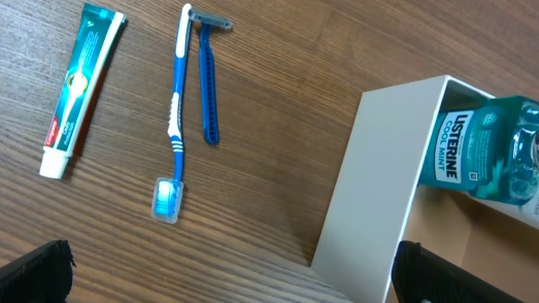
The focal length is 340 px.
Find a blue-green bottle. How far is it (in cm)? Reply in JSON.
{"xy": [492, 157], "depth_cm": 22.4}
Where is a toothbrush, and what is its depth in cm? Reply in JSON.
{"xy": [168, 190], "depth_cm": 28.2}
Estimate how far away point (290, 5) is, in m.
0.32
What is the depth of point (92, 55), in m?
0.27
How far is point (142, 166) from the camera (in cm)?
28.9
